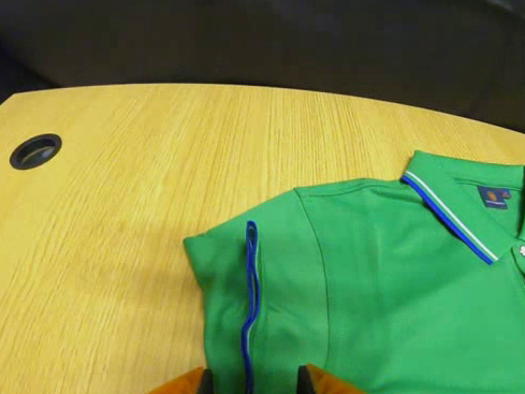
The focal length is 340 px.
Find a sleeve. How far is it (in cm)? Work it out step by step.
Position in the image: (257, 257)
Edge pixels: (204, 344), (327, 327)
Span in pixels = sqrt((327 - 204)^2 + (344 - 327)^2) = 124 px
Physical span ≈ 6.4 cm
Depth = focal length * physical span / span in pixels = 340 * 6.4 / 124 = 17.5 cm
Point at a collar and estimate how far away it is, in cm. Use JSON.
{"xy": [448, 178], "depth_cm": 24.4}
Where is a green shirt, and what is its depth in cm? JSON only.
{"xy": [442, 289], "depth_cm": 18.7}
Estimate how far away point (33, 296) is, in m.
0.169
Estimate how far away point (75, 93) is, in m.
0.326
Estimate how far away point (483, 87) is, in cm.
30.3
